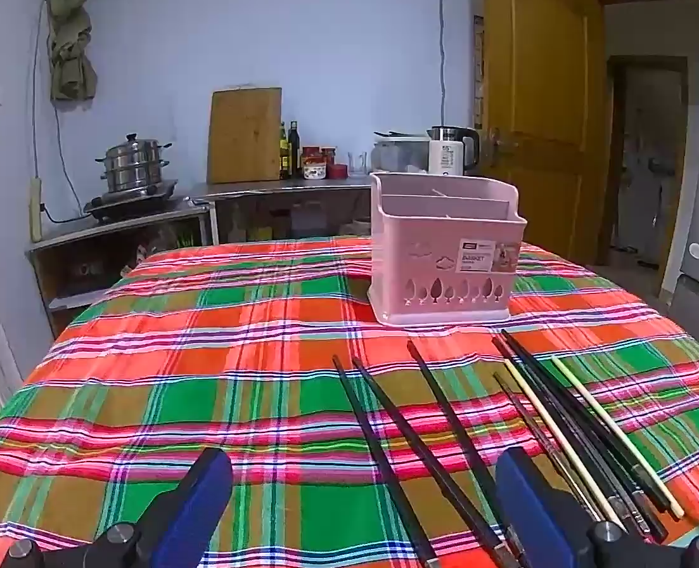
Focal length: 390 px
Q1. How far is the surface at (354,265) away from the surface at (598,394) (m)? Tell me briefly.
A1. Close to 0.33 meters.

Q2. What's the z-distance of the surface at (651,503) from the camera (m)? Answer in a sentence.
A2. That's 0.16 meters.

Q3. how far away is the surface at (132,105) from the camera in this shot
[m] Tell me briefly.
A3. Close to 1.45 meters.

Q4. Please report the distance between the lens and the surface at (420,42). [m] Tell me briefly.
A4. About 1.68 meters.

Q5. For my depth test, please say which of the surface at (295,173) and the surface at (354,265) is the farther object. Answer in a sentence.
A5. The surface at (295,173) is further away.

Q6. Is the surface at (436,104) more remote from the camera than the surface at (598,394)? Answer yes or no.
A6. Yes.

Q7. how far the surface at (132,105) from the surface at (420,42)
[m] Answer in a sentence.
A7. They're about 1.39 meters apart.

